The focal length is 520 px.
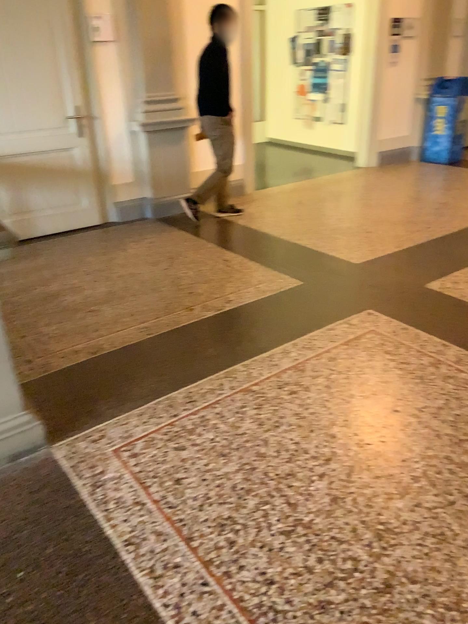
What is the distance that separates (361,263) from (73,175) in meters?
2.69

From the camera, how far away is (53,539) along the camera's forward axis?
68.4 inches

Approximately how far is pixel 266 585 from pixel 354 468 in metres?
0.60

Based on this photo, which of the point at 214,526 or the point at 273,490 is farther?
the point at 273,490

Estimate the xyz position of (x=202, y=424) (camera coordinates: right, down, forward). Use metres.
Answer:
(-0.14, 0.49, 2.26)

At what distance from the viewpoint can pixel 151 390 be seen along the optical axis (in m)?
2.49

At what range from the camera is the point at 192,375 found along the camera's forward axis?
2.59m

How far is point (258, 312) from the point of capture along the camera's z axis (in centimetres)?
321

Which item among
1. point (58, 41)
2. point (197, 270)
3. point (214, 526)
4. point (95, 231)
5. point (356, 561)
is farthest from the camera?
point (95, 231)

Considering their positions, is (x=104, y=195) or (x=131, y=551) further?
(x=104, y=195)

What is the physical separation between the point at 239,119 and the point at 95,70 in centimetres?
134

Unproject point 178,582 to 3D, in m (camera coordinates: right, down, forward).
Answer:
(-0.17, 0.82, 1.58)

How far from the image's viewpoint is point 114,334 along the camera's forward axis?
302 centimetres

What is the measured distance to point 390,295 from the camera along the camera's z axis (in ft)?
11.0

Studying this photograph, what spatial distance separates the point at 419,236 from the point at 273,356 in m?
2.31

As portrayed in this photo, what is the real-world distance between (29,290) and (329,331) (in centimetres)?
214

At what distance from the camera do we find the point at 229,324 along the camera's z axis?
3079 mm

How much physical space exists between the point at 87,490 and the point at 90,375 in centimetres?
80

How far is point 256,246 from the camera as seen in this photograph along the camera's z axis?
14.2 ft

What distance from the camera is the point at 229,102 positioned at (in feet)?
14.7

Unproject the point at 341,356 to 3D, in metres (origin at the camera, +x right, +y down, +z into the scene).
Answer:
(0.56, 0.23, 2.72)

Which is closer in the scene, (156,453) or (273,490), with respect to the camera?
(273,490)

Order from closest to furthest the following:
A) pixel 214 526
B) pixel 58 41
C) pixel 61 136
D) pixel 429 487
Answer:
pixel 214 526
pixel 429 487
pixel 58 41
pixel 61 136
